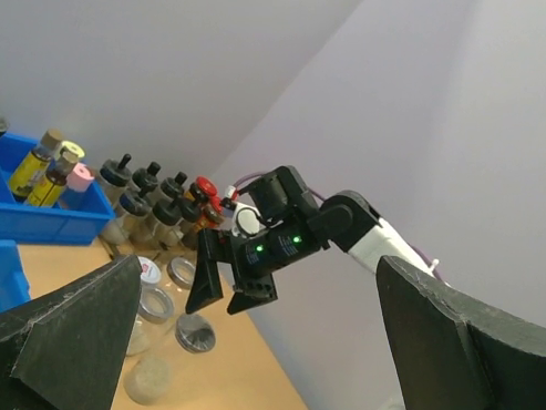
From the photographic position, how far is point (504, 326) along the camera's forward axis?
8.4 centimetres

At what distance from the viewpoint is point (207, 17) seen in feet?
2.802

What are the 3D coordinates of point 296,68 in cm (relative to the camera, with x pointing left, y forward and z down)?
(-5.8, 109.3, -34.2)

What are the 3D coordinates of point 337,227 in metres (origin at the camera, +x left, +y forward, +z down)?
(-0.078, 0.525, 0.028)

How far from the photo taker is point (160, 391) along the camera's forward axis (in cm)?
67.9

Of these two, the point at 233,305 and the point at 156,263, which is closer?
the point at 233,305

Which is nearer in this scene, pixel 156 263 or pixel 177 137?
pixel 156 263

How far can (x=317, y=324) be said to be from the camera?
38.18 inches

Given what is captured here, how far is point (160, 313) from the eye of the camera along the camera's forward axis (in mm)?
692

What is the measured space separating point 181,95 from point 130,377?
582 millimetres

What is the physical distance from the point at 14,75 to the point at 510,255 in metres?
0.931

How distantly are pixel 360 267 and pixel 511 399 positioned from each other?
2.915ft

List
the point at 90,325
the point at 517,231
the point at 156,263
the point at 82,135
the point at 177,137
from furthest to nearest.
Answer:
the point at 177,137 > the point at 156,263 > the point at 82,135 > the point at 517,231 > the point at 90,325

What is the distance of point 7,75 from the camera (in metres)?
0.719

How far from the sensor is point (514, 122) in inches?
32.71

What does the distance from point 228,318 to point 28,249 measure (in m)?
0.446

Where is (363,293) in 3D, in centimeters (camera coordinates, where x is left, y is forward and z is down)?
(-19.6, 92.7, 19.0)

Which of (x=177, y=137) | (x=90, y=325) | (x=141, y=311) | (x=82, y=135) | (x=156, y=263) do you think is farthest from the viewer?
(x=177, y=137)

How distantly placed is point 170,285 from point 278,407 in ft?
1.129

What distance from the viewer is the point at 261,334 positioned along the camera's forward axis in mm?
1041

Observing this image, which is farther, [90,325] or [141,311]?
[141,311]

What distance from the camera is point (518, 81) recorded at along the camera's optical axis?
0.837 metres

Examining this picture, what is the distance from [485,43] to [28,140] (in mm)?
916
